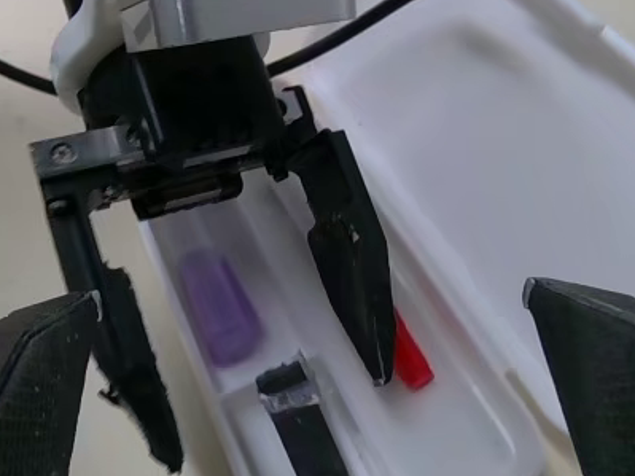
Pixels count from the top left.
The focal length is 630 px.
The surface at (249, 288) and the surface at (487, 462) sit about 10 cm from each other.
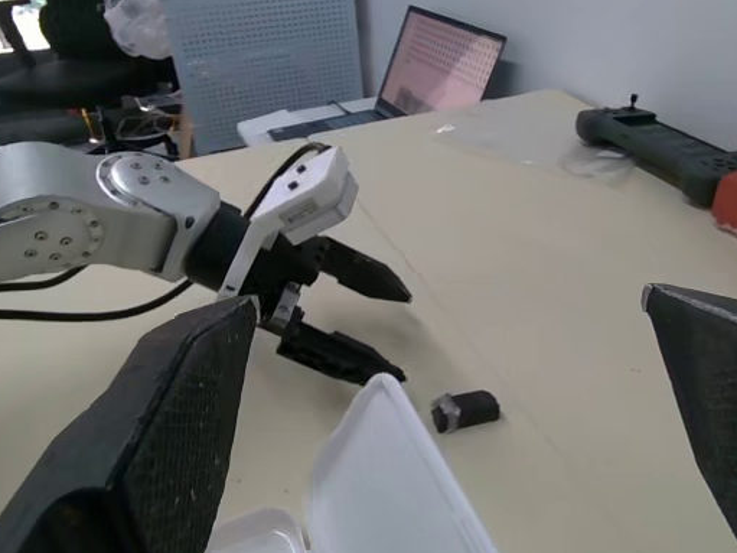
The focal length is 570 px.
The surface at (645, 547) and the surface at (316, 368) sit about 20 cm from each other.
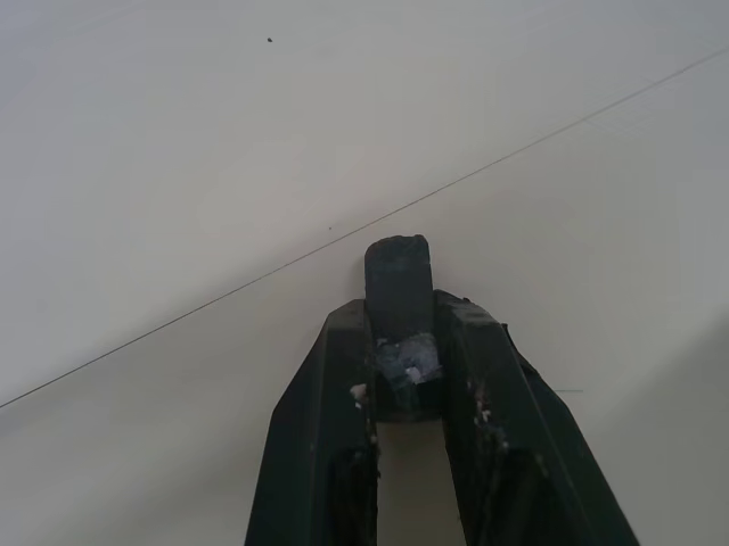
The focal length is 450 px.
The surface at (647, 360) and the surface at (497, 255) sit about 4 cm from each other.
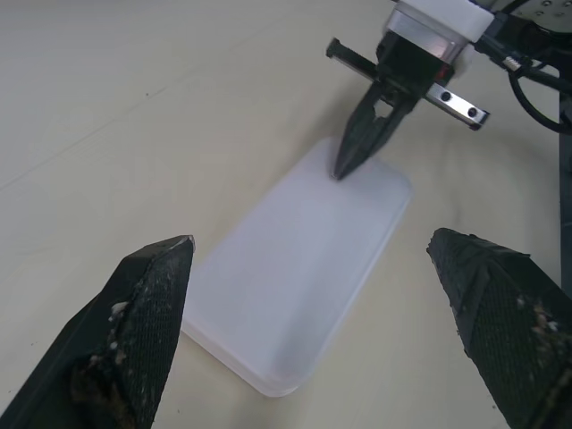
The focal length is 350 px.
The surface at (241, 358) and the surface at (268, 187) sit about 13 cm from each other.
